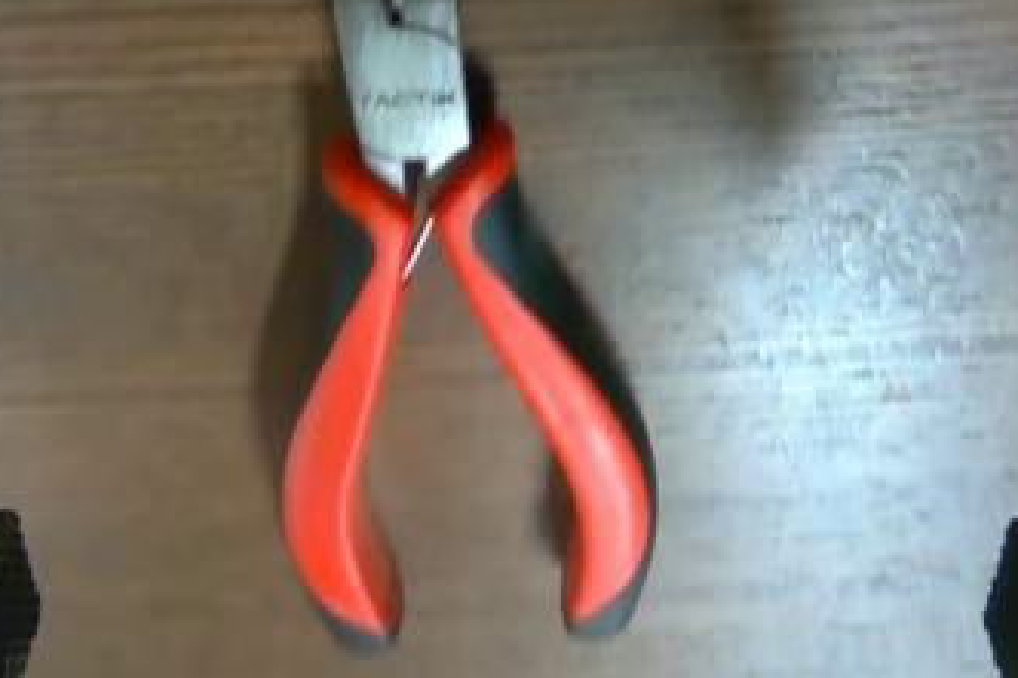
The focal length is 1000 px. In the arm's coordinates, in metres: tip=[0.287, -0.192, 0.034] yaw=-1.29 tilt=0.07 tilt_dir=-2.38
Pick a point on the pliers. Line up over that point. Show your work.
Pliers: pixel (412, 176)
Going straight down, the gripper lands at: (501, 382)
Error right in the image ≈ -0.009 m
Error up in the image ≈ 0.026 m
Image right, in the arm's axes = (cos(yaw), sin(yaw)) = (cos(-1.29), sin(-1.29)) = (0.277, -0.961)
Image up, in the arm's axes = (-sin(yaw), cos(yaw)) = (0.961, 0.277)
Move = error right * image right + error up * image up = -0.009 * (0.277, -0.961) + 0.026 * (0.961, 0.277) = (0.022, 0.016) m
New position = tip + move = (0.287, -0.192) + (0.022, 0.016) = (0.309, -0.176) m
Distance to move = sqrt(0.022^2 + 0.016^2) = 0.027 m
Lined up to begin with (within 0.02 m)? 0.027 >= 0.02, so no
